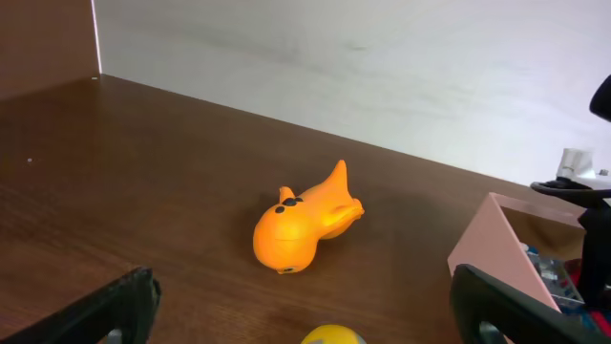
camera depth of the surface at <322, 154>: 54.6 centimetres
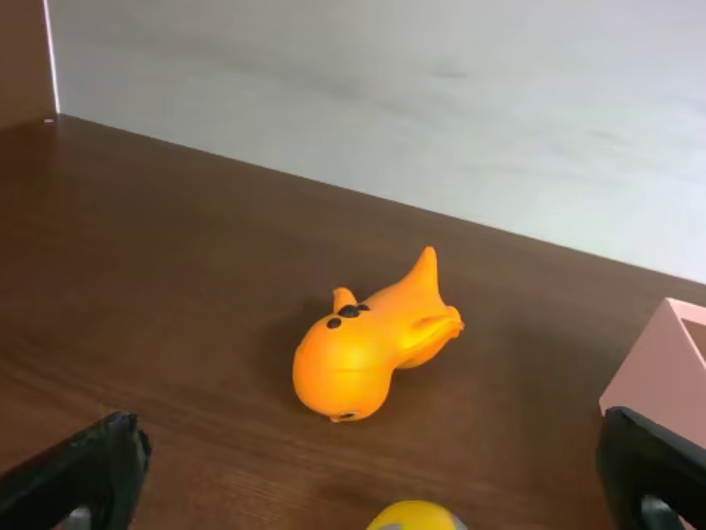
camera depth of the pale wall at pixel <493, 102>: 55.0 centimetres
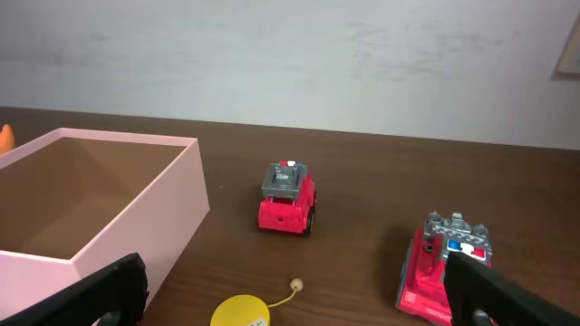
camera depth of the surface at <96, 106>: 70.5 centimetres
